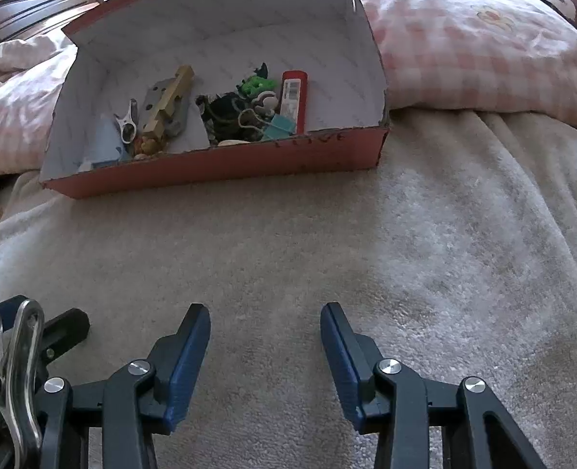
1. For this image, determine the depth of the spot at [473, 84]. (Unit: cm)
19.0 cm
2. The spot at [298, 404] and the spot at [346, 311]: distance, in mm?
47 mm
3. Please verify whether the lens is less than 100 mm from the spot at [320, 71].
no
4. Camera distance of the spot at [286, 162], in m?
0.182 m
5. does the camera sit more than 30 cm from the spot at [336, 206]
no
